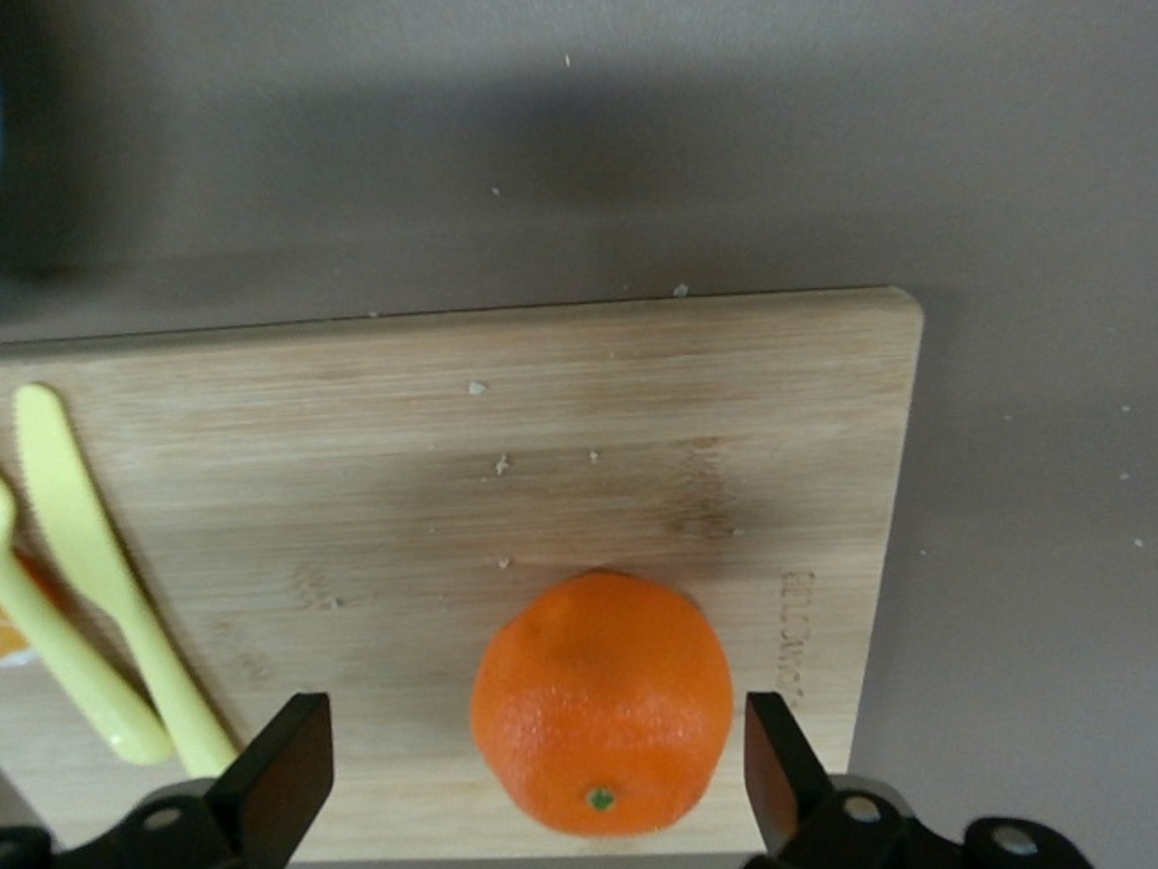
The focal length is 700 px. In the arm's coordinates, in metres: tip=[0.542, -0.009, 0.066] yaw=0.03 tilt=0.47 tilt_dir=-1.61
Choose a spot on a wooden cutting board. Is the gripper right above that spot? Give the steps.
Wooden cutting board: at (543, 471)
Going straight down, the gripper lands at: (547, 638)
Gap right in the picture ≈ -0.002 m
Gap up in the picture ≈ 0.029 m
Picture right, in the arm's axes = (cos(yaw), sin(yaw)) = (cos(0.03), sin(0.03)) = (1.000, 0.030)
Picture up, in the arm's axes = (-sin(yaw), cos(yaw)) = (-0.030, 1.000)
Move = gap right × picture right + gap up × picture up = -0.002 × (1.000, 0.030) + 0.029 × (-0.030, 1.000) = (-0.003, 0.029) m
Target = tip + move = (0.542, -0.009) + (-0.003, 0.029) = (0.539, 0.020) m
Distance to move = √((-0.003)² + 0.029²) = 0.029 m
Lined up (within 0.02 m)? 0.029 ≥ 0.02, so no
